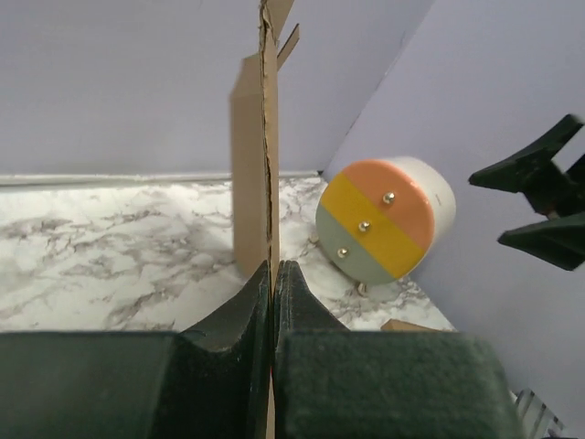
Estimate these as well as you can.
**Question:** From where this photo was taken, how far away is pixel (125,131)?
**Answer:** Somewhere near 615mm.

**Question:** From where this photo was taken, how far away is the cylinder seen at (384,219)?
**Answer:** Somewhere near 661mm.

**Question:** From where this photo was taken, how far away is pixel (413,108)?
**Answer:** Somewhere near 883mm.

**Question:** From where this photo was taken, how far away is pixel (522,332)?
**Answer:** Somewhere near 773mm.

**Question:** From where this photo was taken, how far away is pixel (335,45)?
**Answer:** Somewhere near 749mm.

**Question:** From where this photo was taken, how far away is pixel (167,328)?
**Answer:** Somewhere near 496mm.

